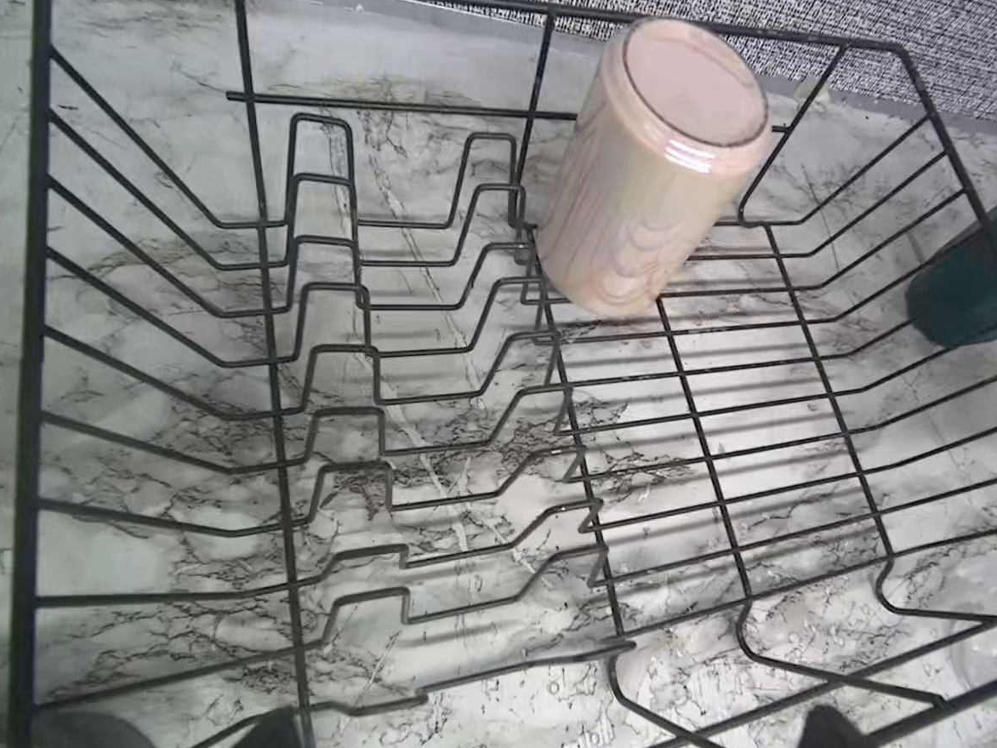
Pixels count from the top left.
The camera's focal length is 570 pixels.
Q: Seen through the front of a slide of this image, which side holds the tall pale pink ceramic mug, left or right?
A: right
Q: Which side edge, left or right, would the tall pale pink ceramic mug leave the frame through if it took the shortest horizontal path out?
A: right
